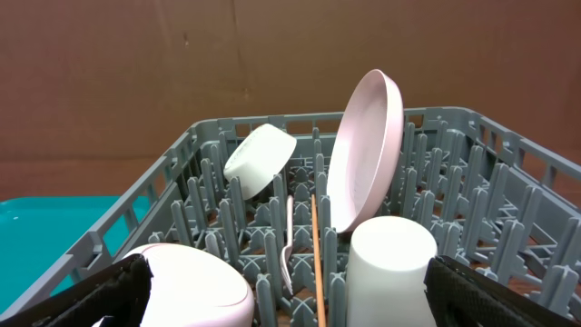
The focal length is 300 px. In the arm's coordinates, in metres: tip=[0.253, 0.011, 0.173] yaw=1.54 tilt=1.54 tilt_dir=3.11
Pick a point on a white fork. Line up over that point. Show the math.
White fork: at (290, 238)
Going straight down, the gripper lands: below the image
Error right in the image ≈ -0.008 m
Error up in the image ≈ 0.197 m
Image right, in the arm's axes = (cos(yaw), sin(yaw)) = (cos(1.54), sin(1.54)) = (0.031, 1.000)
Image up, in the arm's axes = (-sin(yaw), cos(yaw)) = (-1.000, 0.031)
Move = error right × image right + error up × image up = -0.008 × (0.031, 1.000) + 0.197 × (-1.000, 0.031) = (-0.197, -0.002) m
Target = tip + move = (0.253, 0.011) + (-0.197, -0.002) = (0.056, 0.009) m
Distance to move = √((-0.197)² + (-0.002)²) = 0.197 m
Lined up before the move (within 0.02 m)? 0.197 ≥ 0.02, so no
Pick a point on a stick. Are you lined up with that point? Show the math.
Stick: at (317, 263)
Going straight down, the gripper lands: below the image
Error right in the image ≈ 0.020 m
Error up in the image ≈ 0.161 m
Image right, in the arm's axes = (cos(yaw), sin(yaw)) = (cos(1.54), sin(1.54)) = (0.031, 1.000)
Image up, in the arm's axes = (-sin(yaw), cos(yaw)) = (-1.000, 0.031)
Move = error right × image right + error up × image up = 0.020 × (0.031, 1.000) + 0.161 × (-1.000, 0.031) = (-0.160, 0.025) m
Target = tip + move = (0.253, 0.011) + (-0.160, 0.025) = (0.093, 0.036) m
Distance to move = √((-0.160)² + 0.025²) = 0.162 m
Lined up (within 0.02 m)? 0.162 ≥ 0.02, so no
